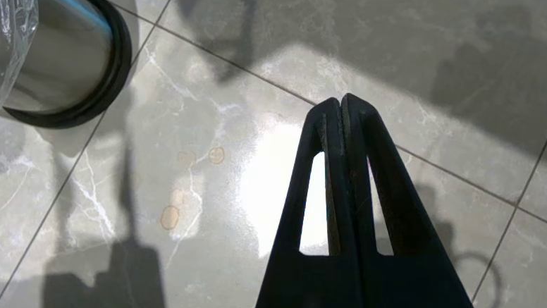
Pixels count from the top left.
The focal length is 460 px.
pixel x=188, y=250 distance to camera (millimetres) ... 666
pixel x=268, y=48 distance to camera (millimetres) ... 676
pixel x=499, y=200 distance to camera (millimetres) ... 605
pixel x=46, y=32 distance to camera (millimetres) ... 549
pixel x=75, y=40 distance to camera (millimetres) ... 605
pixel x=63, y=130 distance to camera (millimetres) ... 712
